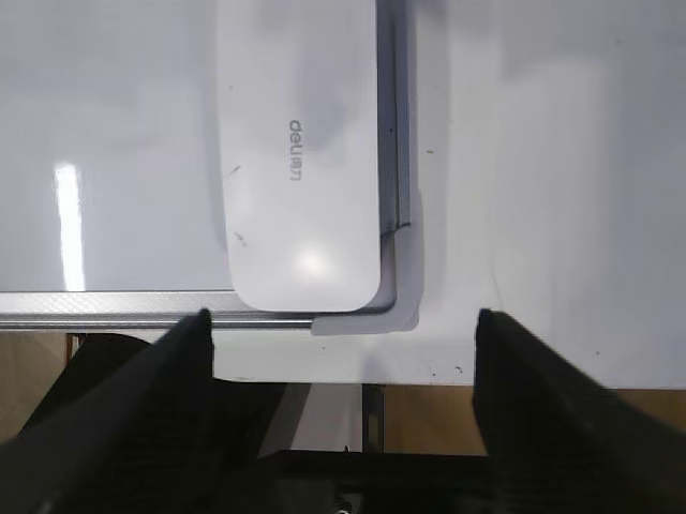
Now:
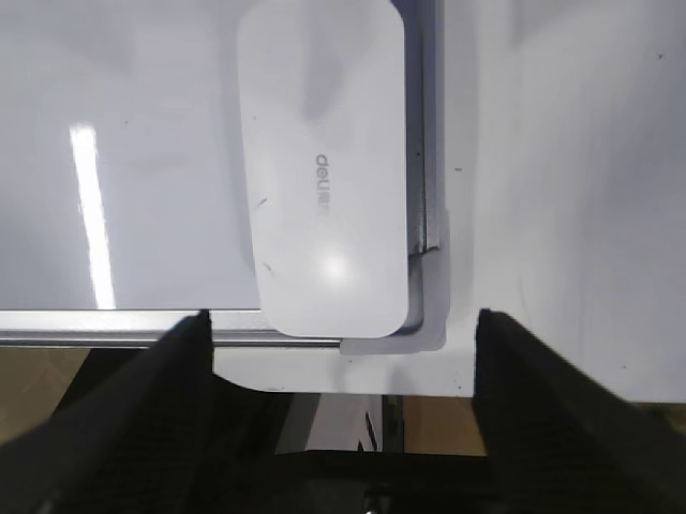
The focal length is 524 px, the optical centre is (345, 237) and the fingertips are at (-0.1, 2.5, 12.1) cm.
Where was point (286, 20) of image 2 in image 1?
out of view
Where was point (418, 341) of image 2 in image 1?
[390, 320]
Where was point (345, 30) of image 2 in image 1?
out of view
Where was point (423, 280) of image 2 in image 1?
[396, 256]
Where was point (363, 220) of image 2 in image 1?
[336, 186]
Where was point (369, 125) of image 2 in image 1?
[342, 91]
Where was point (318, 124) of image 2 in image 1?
[293, 94]
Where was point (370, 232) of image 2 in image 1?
[342, 199]
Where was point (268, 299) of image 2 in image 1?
[239, 270]
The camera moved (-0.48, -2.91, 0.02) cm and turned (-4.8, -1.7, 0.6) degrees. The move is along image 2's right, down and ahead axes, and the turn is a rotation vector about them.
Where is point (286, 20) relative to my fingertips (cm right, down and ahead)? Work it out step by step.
Match in image 1: out of view, so can't triangulate
Depth ≈ 18.7 cm
Right of the camera = (x − centre x) × depth ÷ focal length = (286 − 345) × 18.7 ÷ 524 = -2.1 cm
Down from the camera = (y − centre y) × depth ÷ focal length = (20 − 237) × 18.7 ÷ 524 = -7.7 cm
Offset = (right, down, depth) − fingertips = (-2.1, -7.7, 18.7) − (-0.1, 2.5, 12.1) = (-2.0, -10.2, 6.6) cm
Between the fingers? no
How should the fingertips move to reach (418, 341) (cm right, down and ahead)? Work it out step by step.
Match in image 1: (390, 320)
Lens distortion: small
Without the rotation = (390, 320) rotated by (4.8, 1.7, -0.6) degrees = (406, 275)
Parallax in y = 275 − 341 = -66 px
Pixels from centre = 275 − 237 = 38 px
Depth = (focal length × move down − pixels from centre × move ahead) ÷ parallax = (524 × (-2.91) − 38 × 0.02) ÷ (-66) = (-1524.84 − 0.76) ÷ (-66) = -1525.6 ÷ (-66) = 23.1 cm
Right of the camera = (x − centre x) × depth ÷ focal length = (418 − 345) × 23.1 ÷ 524 = 3.2 cm
Down from the camera = (y − centre y) × depth ÷ focal length = (341 − 237) × 23.1 ÷ 524 = 4.6 cm
Offset = (right, down, depth) − fingertips = (3.2, 4.6, 23.1) − (-0.1, 2.5, 12.1) = (3.3, 2.1, 11.0) cm
Between the fingers? no
